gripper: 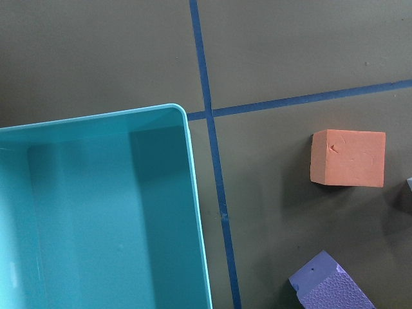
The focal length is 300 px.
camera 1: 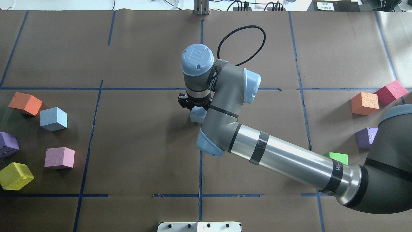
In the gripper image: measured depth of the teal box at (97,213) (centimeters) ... 39.7
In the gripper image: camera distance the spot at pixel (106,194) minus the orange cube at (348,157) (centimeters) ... 7.1
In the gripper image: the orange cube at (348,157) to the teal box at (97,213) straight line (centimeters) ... 31.5
